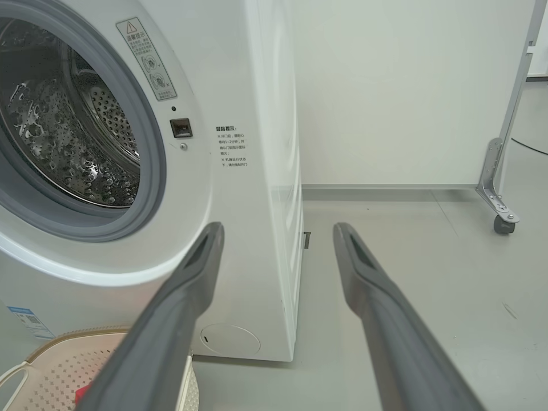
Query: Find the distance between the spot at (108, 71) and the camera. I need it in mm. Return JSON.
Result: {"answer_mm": 287}
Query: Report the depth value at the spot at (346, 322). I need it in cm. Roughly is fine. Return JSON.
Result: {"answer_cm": 60}
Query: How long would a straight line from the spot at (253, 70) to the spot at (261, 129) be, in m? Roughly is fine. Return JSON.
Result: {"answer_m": 0.05}
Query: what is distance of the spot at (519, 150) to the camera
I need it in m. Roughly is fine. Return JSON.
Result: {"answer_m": 1.30}
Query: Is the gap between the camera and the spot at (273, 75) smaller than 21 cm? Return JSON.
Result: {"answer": false}
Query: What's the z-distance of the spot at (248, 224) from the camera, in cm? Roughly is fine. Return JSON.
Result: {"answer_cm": 35}
